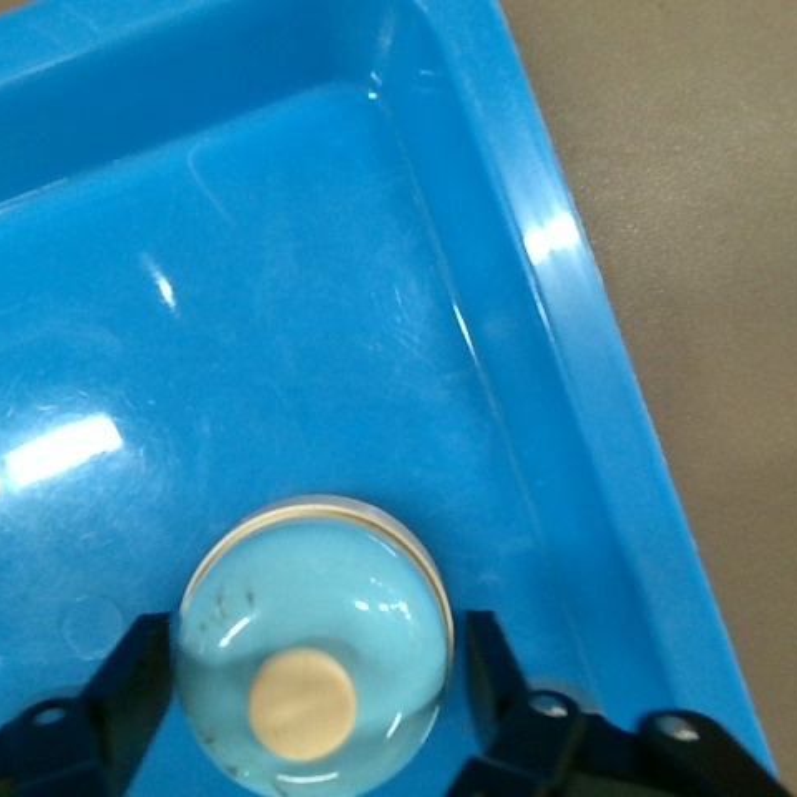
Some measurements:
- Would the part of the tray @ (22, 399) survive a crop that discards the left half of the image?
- No.
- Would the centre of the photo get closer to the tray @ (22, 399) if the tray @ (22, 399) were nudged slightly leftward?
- No.
